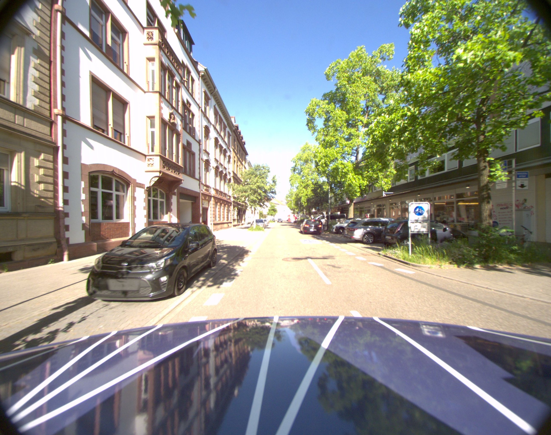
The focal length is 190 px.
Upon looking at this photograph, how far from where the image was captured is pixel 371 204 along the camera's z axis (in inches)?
1132

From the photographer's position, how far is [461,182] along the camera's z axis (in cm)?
1210

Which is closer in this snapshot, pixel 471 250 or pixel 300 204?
pixel 471 250

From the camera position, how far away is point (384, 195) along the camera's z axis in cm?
2142

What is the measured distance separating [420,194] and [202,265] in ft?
64.8

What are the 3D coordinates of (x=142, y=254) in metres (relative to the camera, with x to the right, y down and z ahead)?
(-2.85, 0.73, 4.10)

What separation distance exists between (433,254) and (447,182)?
493 inches

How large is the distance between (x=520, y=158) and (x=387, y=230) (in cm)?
907

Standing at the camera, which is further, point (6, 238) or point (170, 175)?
point (170, 175)

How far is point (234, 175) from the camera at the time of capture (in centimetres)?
3220

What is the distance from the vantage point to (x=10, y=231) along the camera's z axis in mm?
5506

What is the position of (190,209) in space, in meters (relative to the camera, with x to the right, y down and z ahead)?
(-8.24, -1.00, 18.54)

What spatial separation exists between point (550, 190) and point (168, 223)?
21.6 metres

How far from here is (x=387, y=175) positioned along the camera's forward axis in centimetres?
1805

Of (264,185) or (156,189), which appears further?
(264,185)

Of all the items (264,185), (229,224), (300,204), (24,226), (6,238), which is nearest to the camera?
(6,238)

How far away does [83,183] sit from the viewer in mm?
7569

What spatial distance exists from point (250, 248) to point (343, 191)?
14.5 metres

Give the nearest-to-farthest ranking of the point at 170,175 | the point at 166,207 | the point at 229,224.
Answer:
1. the point at 170,175
2. the point at 166,207
3. the point at 229,224

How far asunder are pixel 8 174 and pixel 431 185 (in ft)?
80.4

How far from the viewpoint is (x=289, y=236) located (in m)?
17.2

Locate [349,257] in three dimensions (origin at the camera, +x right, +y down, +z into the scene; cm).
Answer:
(308, 162, 816)

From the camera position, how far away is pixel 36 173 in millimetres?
6122
